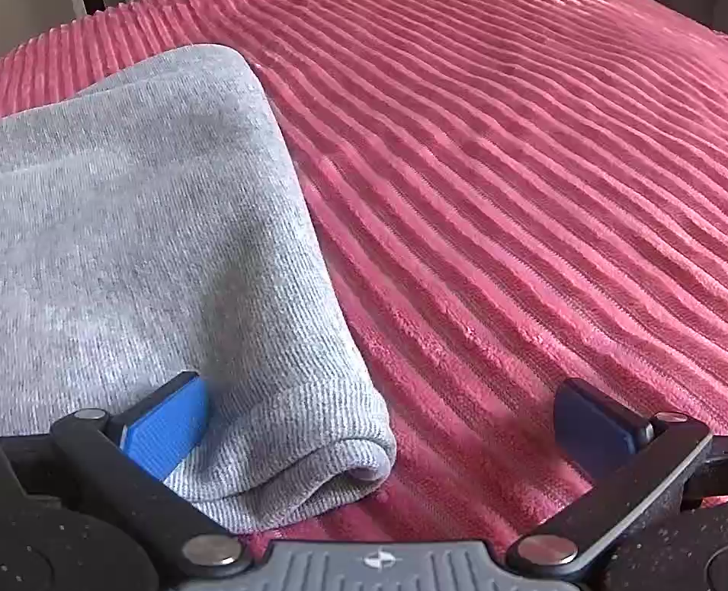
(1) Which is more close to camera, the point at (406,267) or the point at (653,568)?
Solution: The point at (653,568).
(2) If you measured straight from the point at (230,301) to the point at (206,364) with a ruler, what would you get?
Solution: 2.3 centimeters.
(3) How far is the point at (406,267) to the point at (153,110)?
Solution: 15.3 centimeters.
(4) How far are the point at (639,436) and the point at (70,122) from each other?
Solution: 28.2 centimeters.
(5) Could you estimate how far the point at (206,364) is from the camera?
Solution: 15.3 centimeters.
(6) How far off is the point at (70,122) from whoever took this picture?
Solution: 25.5 centimeters.
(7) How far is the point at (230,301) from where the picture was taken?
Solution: 16.7 centimeters.
